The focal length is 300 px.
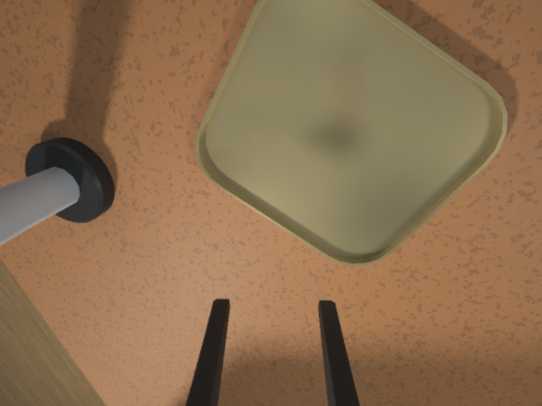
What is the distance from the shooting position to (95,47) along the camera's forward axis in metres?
0.253

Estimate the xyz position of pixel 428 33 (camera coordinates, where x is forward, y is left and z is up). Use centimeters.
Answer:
(19.9, -10.5, 11.4)

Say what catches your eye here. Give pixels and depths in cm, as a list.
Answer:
- tray [345,126]: 23.3 cm

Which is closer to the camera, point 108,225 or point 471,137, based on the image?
point 471,137

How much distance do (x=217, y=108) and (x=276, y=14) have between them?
83 mm

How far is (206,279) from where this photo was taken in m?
0.342

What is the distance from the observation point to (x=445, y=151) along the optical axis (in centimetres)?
22.5

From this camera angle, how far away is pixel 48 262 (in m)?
0.392

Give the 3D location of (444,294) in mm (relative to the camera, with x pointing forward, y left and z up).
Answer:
(282, -164, -87)

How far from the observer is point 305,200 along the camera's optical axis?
26.8cm

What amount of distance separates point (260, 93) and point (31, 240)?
358mm

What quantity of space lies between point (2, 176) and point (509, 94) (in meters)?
0.494

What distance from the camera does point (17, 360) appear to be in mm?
1866

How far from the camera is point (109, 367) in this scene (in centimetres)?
47.1

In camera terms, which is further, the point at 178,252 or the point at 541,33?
the point at 178,252

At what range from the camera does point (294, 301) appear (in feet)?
1.073

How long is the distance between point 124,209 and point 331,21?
0.883 ft
